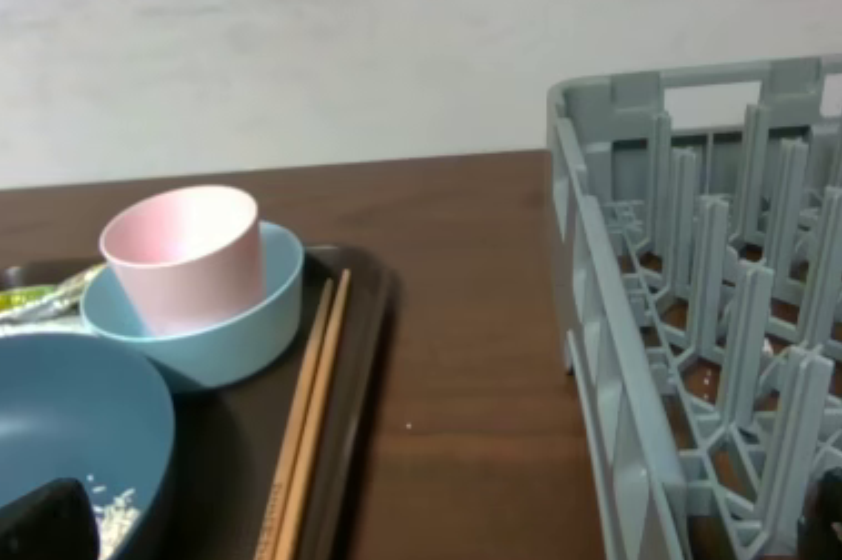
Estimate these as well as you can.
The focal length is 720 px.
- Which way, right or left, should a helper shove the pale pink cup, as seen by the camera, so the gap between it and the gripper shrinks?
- Right
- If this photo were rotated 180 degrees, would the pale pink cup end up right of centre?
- Yes
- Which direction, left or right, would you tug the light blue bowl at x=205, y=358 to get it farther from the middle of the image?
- Left
